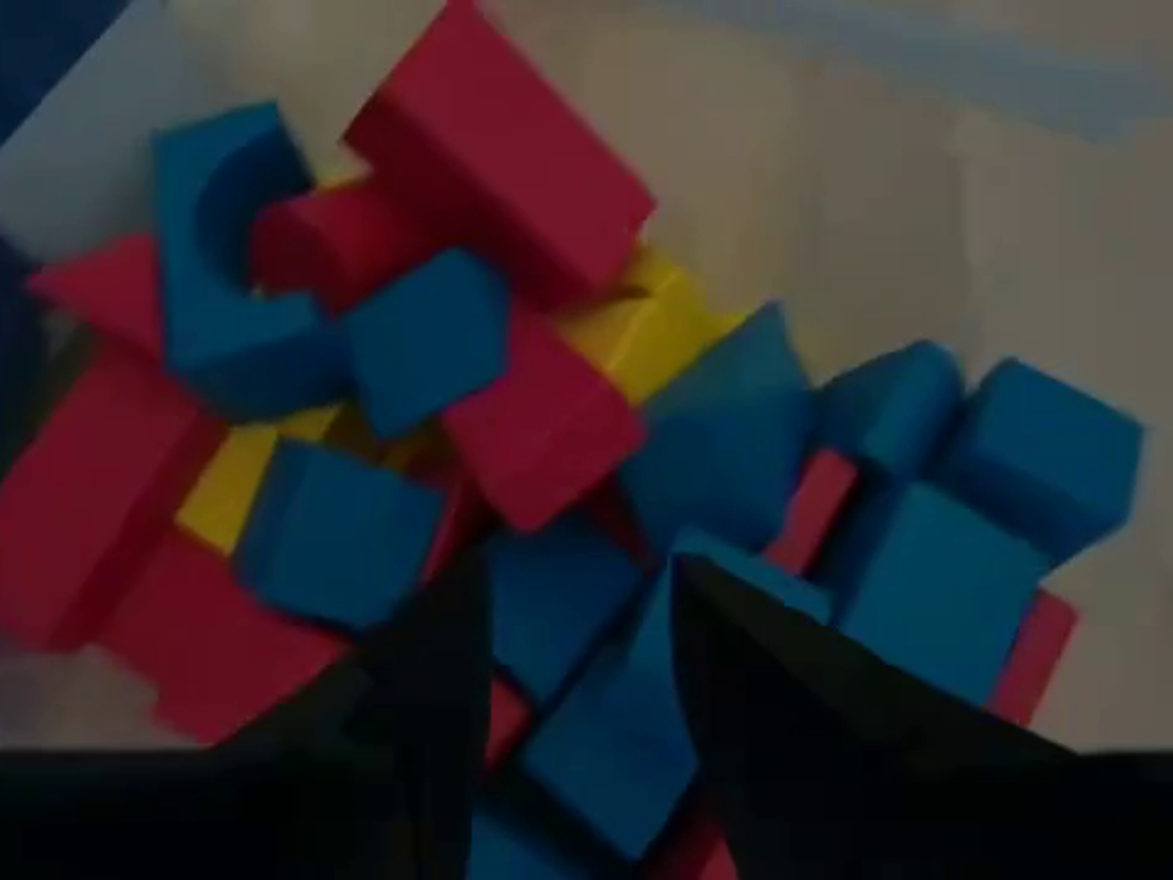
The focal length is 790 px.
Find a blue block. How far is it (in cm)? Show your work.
Position in the image: (1039, 463)
Opposite edges: (1011, 529), (1081, 395)
Apparent size = sqrt((1081 - 1011)**2 + (529 - 395)**2) = 151 px
True size ~ 2.7 cm
Depth = focal length * true size / apparent size = 790 * 2.7 / 151 = 14.1 cm
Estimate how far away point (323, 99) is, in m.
0.26
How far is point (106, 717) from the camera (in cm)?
20.9
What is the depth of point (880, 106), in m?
0.24
